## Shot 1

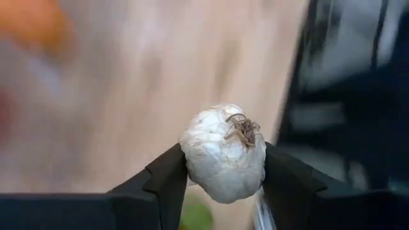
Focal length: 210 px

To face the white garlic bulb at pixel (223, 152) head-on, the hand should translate 0.3 cm left and 1.3 cm up.
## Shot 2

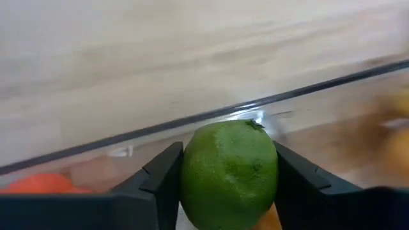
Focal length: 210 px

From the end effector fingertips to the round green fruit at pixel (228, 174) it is 3.1 cm.
